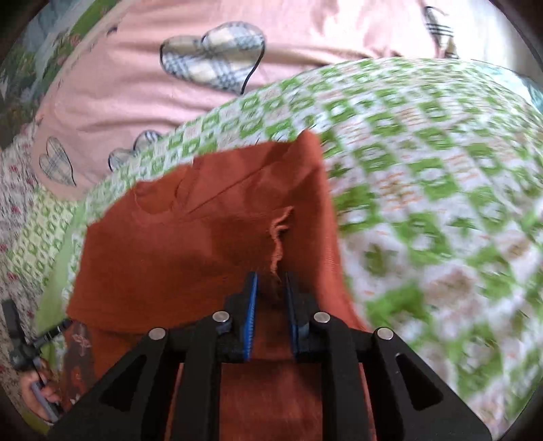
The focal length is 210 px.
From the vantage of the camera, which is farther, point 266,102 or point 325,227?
point 266,102

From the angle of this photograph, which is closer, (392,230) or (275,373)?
(275,373)

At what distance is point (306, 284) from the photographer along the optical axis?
0.12 metres

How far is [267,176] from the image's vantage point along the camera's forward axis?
21.5cm

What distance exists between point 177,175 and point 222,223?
13.3 cm

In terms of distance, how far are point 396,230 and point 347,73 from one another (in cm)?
31.2

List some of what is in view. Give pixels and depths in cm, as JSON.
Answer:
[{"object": "ribbed cuff", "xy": [276, 249], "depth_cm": 14.3}, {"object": "garment", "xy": [190, 244], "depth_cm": 21.2}]

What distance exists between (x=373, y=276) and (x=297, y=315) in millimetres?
74

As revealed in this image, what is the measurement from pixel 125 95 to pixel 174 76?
0.12 m

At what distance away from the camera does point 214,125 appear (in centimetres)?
34.4

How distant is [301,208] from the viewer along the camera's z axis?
0.16 metres

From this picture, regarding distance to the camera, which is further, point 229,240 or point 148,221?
point 148,221

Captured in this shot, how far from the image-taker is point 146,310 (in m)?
0.18

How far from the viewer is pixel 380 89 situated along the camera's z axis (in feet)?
0.75

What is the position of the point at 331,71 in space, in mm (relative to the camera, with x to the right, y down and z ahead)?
(114, -284, 300)

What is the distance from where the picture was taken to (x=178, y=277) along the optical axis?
19.1 cm

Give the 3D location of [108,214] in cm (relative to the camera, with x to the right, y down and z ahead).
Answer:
(-32.2, -1.9, 32.7)

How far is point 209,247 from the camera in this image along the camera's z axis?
19.7 centimetres
